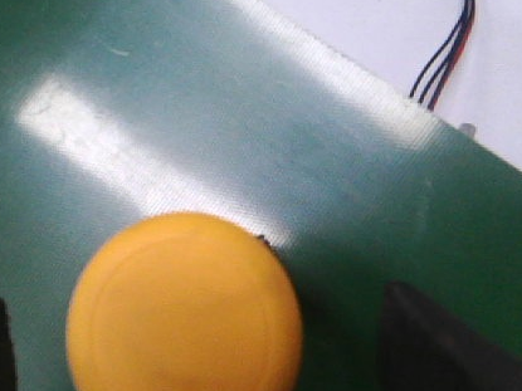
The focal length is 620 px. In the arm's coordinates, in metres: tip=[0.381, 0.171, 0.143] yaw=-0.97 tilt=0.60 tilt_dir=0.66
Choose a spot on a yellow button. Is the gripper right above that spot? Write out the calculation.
Yellow button: pixel (185, 321)
Going straight down, the gripper lands at: (204, 338)
Gap right in the image ≈ -0.003 m
Gap up in the image ≈ 0.003 m
Image right, in the arm's axes = (cos(yaw), sin(yaw)) = (cos(-0.97), sin(-0.97)) = (0.565, -0.825)
Image up, in the arm's axes = (-sin(yaw), cos(yaw)) = (0.825, 0.565)
Move = gap right × image right + gap up × image up = -0.003 × (0.565, -0.825) + 0.003 × (0.825, 0.565) = (0.001, 0.004) m
Target = tip + move = (0.381, 0.171) + (0.001, 0.004) = (0.382, 0.175) m
Distance to move = √(0.001² + 0.004²) = 0.004 m
Lined up (within 0.02 m)? 0.004 < 0.02, so yes
